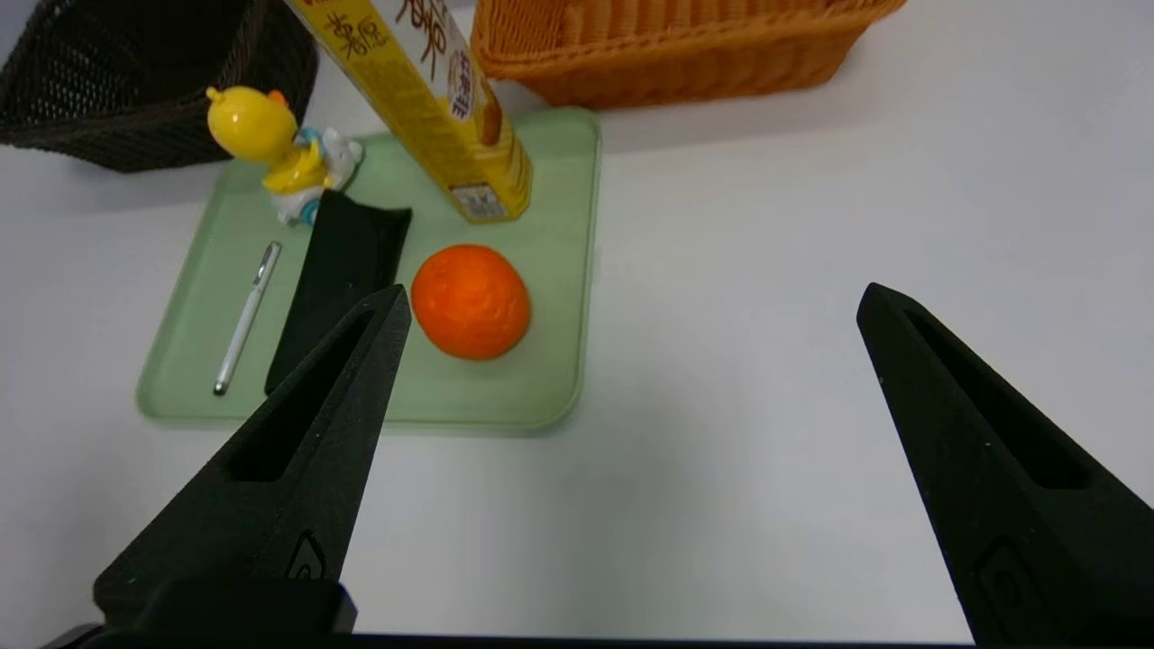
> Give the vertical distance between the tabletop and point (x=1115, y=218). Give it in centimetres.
0.0 centimetres
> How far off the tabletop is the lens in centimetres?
35.8 centimetres
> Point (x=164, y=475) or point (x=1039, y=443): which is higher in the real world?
Point (x=1039, y=443)
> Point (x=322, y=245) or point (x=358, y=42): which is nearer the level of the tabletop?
Point (x=322, y=245)
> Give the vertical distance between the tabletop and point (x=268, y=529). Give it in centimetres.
30.0 centimetres
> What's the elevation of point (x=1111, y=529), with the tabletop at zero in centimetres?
27.6 centimetres
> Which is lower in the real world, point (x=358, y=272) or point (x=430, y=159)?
Point (x=358, y=272)
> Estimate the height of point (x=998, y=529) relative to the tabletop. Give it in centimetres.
26.8 centimetres
